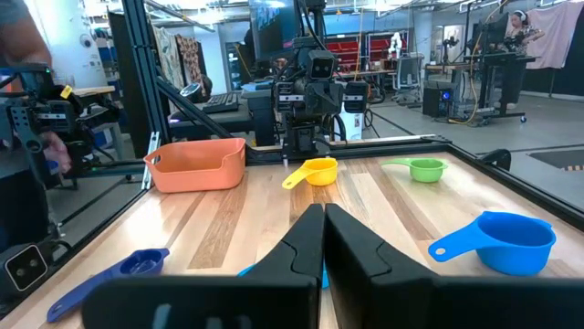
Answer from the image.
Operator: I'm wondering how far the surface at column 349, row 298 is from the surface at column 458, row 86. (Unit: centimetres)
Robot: 565.5 centimetres
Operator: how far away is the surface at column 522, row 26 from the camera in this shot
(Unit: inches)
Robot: 172.6 inches
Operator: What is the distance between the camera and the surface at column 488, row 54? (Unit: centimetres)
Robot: 456.6 centimetres
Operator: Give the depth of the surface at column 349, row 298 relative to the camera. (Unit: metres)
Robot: 0.073 metres
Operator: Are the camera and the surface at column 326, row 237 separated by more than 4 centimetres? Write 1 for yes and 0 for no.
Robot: 1
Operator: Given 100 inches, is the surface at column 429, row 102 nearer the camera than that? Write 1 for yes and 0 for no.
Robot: 0
